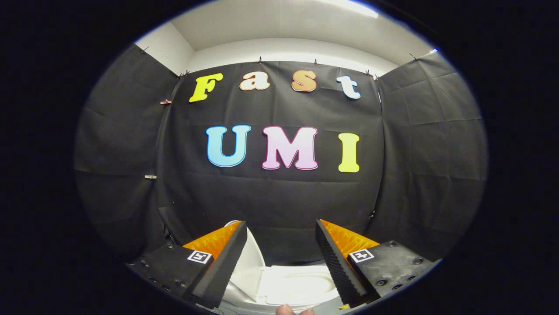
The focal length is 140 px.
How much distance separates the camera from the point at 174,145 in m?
0.861

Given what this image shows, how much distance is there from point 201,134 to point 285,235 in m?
1.043

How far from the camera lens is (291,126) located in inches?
35.65

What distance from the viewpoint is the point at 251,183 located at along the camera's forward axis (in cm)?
88.3

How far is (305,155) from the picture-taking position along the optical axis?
898 mm

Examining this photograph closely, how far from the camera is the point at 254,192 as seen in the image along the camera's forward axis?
883 mm

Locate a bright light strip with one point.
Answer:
[349,6]

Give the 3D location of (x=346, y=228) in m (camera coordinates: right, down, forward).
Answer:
(0.501, 0.624, 0.899)

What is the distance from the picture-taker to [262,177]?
34.86 inches

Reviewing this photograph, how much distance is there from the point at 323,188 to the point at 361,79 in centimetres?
119.3

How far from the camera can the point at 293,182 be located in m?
0.891

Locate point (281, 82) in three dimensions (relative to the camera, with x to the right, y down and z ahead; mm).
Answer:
(-20, -678, 927)

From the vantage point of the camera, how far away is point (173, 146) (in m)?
0.860

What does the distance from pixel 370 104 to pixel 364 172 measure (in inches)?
26.38

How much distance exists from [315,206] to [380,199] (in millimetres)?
583
